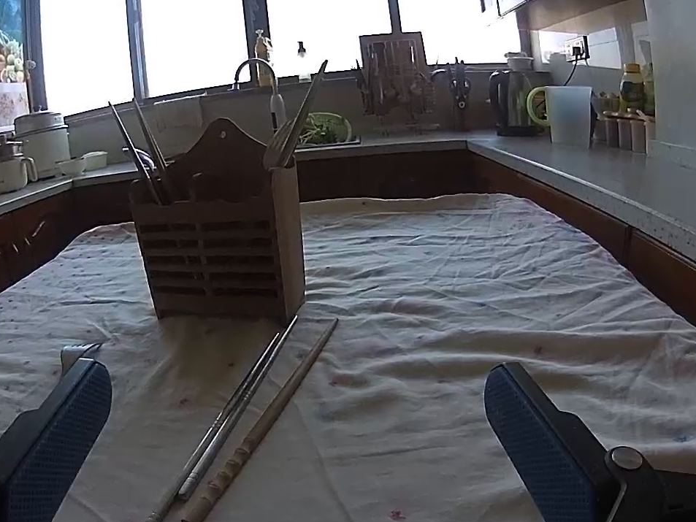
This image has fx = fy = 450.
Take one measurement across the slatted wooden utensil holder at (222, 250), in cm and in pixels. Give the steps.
Actual span ~ 18.9 cm
Edge pixels: (209, 124), (222, 316)
Span in the image = sqrt((222 - 209)**2 + (316 - 124)**2) = 192 px
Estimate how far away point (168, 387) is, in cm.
31.0
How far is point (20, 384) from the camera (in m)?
0.312
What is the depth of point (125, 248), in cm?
70.4
